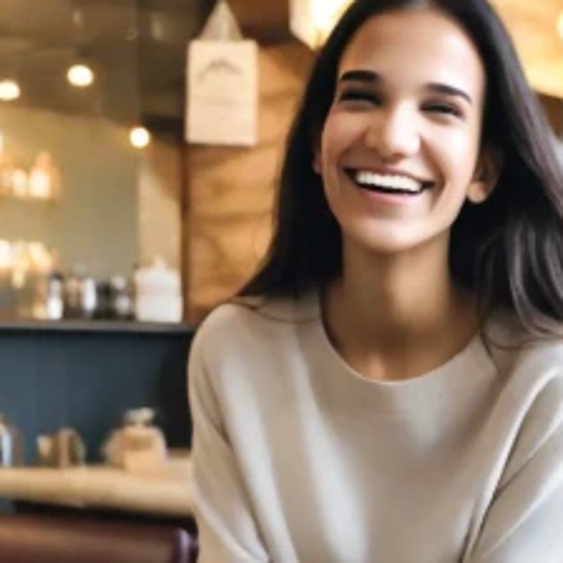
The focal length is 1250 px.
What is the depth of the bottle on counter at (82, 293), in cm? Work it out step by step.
Opposite edges: (80, 273), (80, 319)
True size: about 17.4 cm
Size in pixels = 319 - 273 = 46 px
Depth = focal length * true size / size in pixels = 1250 * 17.4 / 46 = 472.8 cm
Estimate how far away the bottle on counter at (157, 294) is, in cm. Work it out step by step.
Opposite edges: (157, 258), (157, 323)
True size: about 25.7 cm
Size in pixels = 323 - 258 = 65 px
Depth = focal length * true size / size in pixels = 1250 * 25.7 / 65 = 494.2 cm
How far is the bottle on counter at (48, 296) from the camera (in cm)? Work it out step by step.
Opposite edges: (49, 273), (49, 320)
True size: about 18.0 cm
Size in pixels = 320 - 273 = 47 px
Depth = focal length * true size / size in pixels = 1250 * 18.0 / 47 = 478.7 cm
